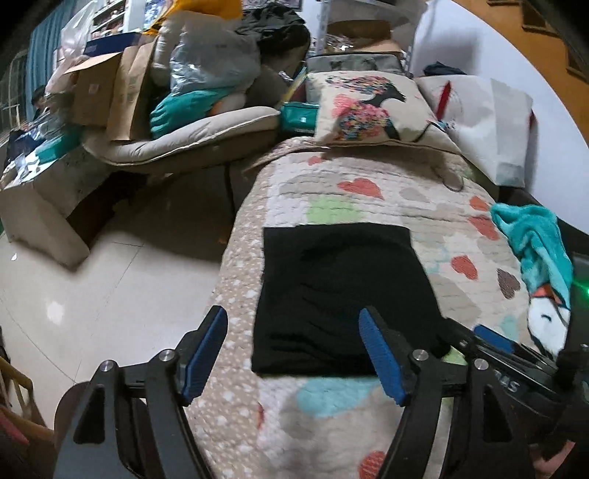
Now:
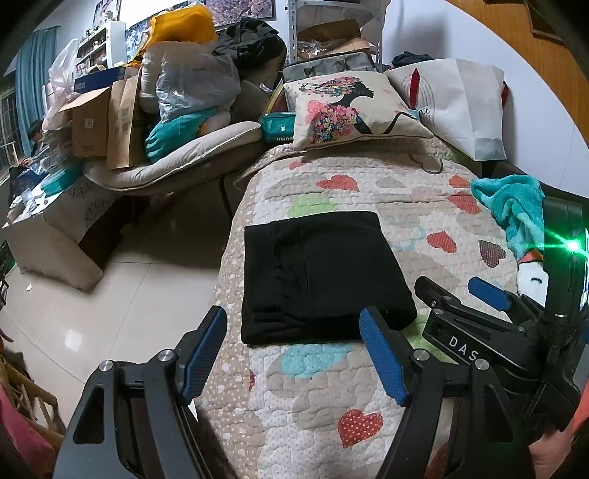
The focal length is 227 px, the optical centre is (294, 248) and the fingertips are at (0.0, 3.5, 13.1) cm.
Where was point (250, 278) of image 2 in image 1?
[268, 293]
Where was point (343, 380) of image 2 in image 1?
[367, 419]
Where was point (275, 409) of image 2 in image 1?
[289, 451]
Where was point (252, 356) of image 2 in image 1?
[262, 388]
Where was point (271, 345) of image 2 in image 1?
[285, 376]
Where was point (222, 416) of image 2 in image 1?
[223, 451]
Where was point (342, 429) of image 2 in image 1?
[362, 471]
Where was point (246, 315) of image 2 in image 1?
[258, 338]
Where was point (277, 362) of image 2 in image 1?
[293, 397]
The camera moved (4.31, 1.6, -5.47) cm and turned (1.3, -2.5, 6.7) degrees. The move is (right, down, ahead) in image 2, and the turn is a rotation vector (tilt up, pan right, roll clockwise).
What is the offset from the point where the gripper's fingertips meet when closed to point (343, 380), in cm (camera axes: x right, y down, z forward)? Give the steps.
Match in image 1: (367, 419)
Lens distortion: too large to triangulate
Estimated depth ≈ 21.0 cm
Right of the camera ≈ 5.3 cm
Down from the camera ≈ 14.2 cm
From the fingertips = (right, down, depth) - fingertips = (5.3, 14.2, 21.0) - (0.0, 3.5, 13.1) = (5.3, 10.7, 7.9) cm
Would closing now pinch that exact spot? no
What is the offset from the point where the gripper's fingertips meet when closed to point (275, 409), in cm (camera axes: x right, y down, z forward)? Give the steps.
Match in image 1: (289, 451)
Lens distortion: too large to triangulate
Estimated depth ≈ 19.5 cm
Right of the camera ≈ -2.0 cm
Down from the camera ≈ 16.9 cm
From the fingertips = (right, down, depth) - fingertips = (-2.0, 16.9, 19.5) - (0.0, 3.5, 13.1) = (-2.0, 13.4, 6.4) cm
Would closing now pinch that exact spot? no
